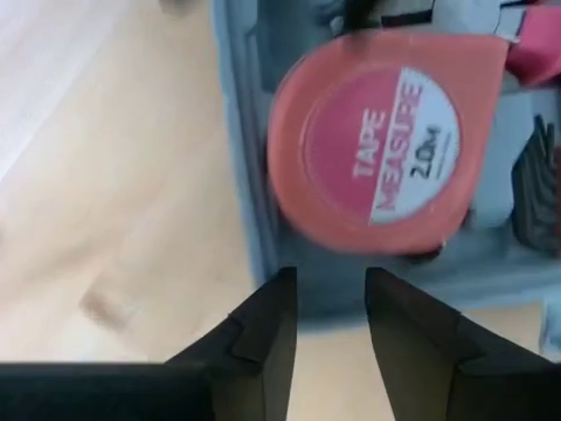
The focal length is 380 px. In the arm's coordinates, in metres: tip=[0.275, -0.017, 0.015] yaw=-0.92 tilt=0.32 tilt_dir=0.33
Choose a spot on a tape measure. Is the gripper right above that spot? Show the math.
Tape measure: pixel (383, 138)
Where the gripper would land: (327, 271)
Gap right in the picture ≈ 0.011 m
Gap up in the picture ≈ 0.039 m
Picture right, in the arm's axes = (cos(yaw), sin(yaw)) = (cos(-0.92), sin(-0.92)) = (0.606, -0.796)
Picture up, in the arm's axes = (-sin(yaw), cos(yaw)) = (0.796, 0.606)
Move = gap right × picture right + gap up × picture up = 0.011 × (0.606, -0.796) + 0.039 × (0.796, 0.606) = (0.038, 0.015) m
Target = tip + move = (0.275, -0.017) + (0.038, 0.015) = (0.313, -0.002) m
Distance to move = √(0.038² + 0.015²) = 0.041 m
Lined up (within 0.02 m)? 0.041 ≥ 0.02, so no
